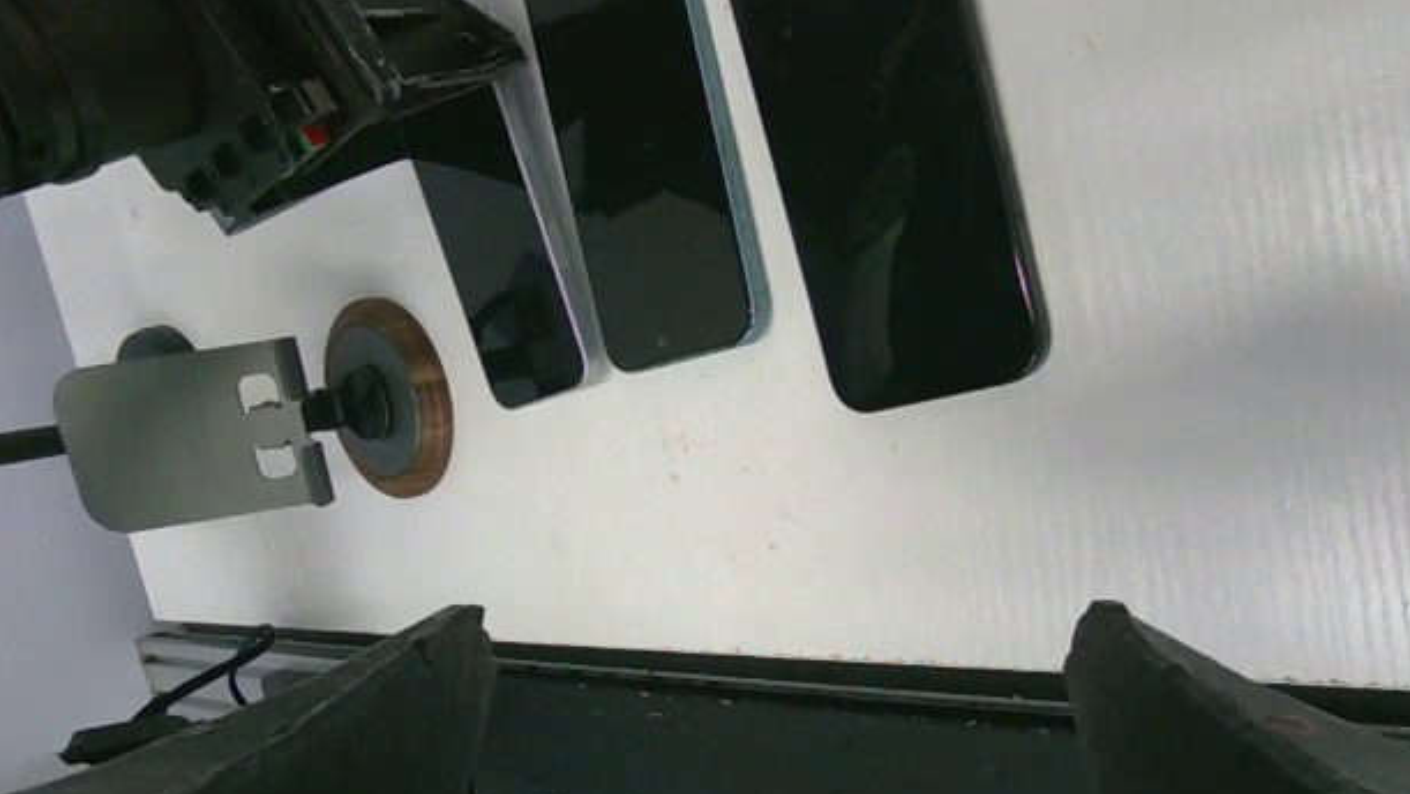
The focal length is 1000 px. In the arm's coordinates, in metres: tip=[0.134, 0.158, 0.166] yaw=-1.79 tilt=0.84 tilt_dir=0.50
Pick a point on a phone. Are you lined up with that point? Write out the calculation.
Phone: at (855, 21)
Spot straight below the gripper: (1129, 435)
Error right in the picture: about -0.084 m
Error up in the picture: about 0.110 m
Picture right, in the arm's axes = (cos(yaw), sin(yaw)) = (cos(-1.79), sin(-1.79)) = (-0.217, -0.976)
Picture up, in the arm's axes = (-sin(yaw), cos(yaw)) = (0.976, -0.217)
Move = error right * picture right + error up * picture up = -0.084 * (-0.217, -0.976) + 0.110 * (0.976, -0.217) = (0.126, 0.058) m
Target = tip + move = (0.134, 0.158) + (0.126, 0.058) = (0.260, 0.216) m
Length of the move = sqrt(0.126^2 + 0.058^2) = 0.139 m
Lined up (within 0.02 m)? 0.139 >= 0.02, so no
